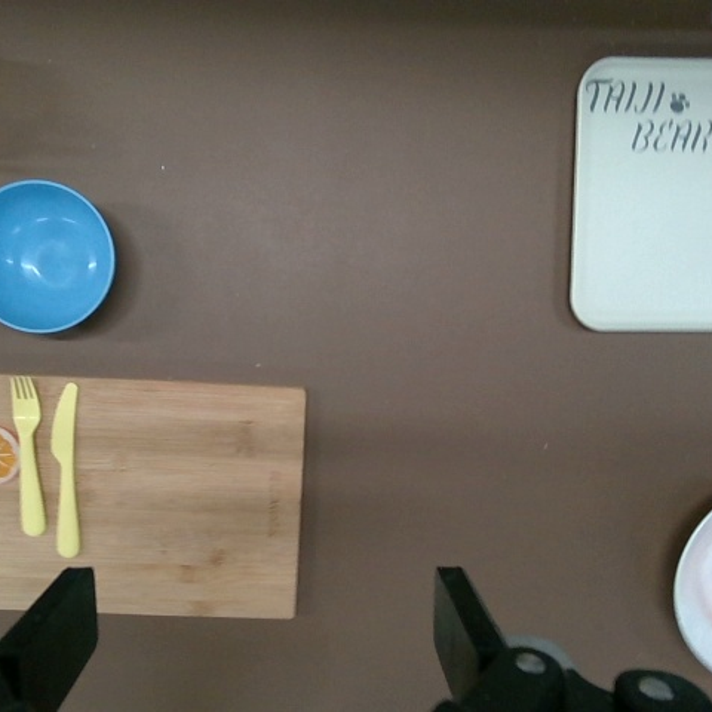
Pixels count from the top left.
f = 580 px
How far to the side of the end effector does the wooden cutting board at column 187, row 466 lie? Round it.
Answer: 4 inches to the left.
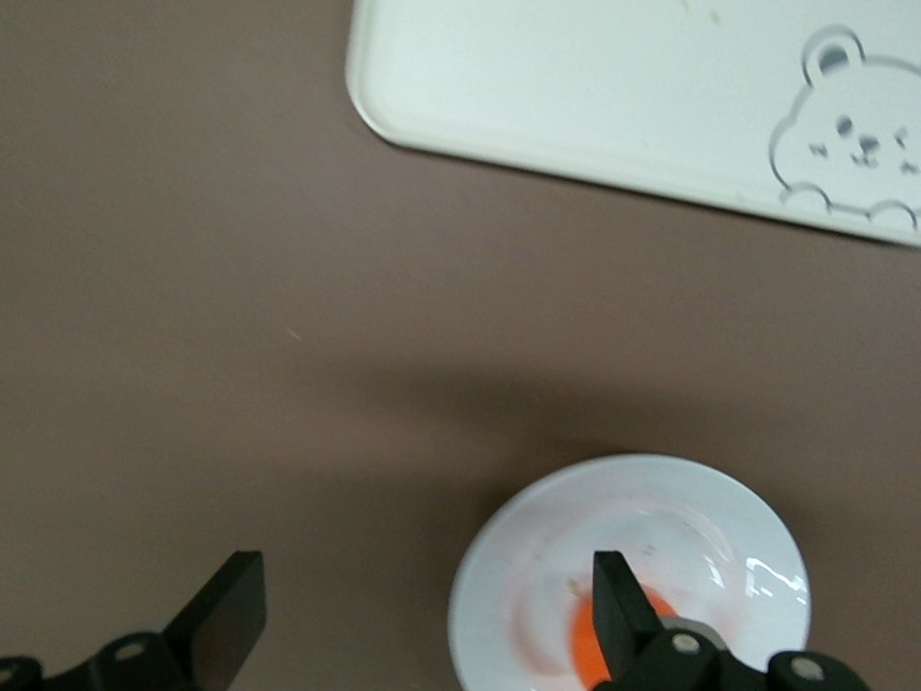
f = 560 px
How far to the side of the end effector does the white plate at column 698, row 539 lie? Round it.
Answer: 6 inches to the right.
